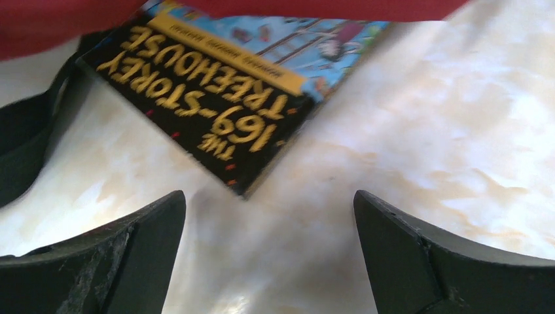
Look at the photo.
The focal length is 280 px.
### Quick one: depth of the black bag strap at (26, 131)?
Approximately 17 centimeters.

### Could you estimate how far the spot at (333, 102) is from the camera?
Approximately 18 centimeters.

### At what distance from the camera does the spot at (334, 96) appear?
Approximately 18 centimeters.

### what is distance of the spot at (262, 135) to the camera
Approximately 15 centimeters.

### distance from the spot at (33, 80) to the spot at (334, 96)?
Approximately 21 centimeters.

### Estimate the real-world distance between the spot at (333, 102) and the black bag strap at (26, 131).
Approximately 19 centimeters.

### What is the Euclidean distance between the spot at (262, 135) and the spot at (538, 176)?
Approximately 15 centimeters.

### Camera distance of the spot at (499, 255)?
Approximately 7 centimeters.

